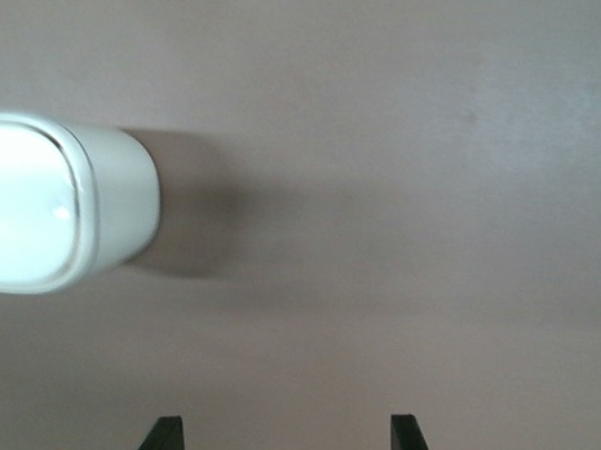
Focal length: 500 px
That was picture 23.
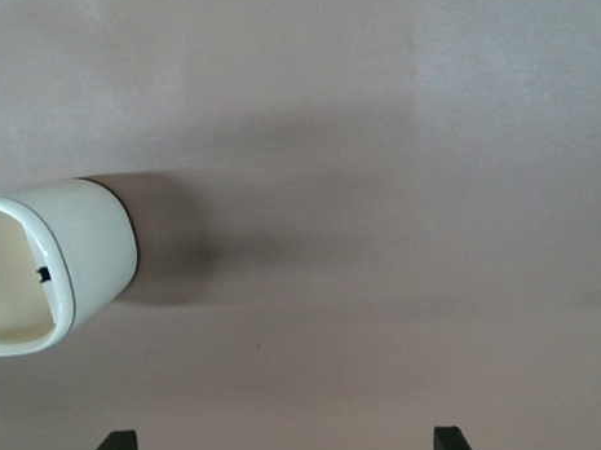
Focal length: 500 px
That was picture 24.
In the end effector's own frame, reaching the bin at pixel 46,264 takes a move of 20.5 cm left, 1.4 cm up and 22.9 cm forward.
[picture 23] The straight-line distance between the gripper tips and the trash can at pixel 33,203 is 28.7 cm.
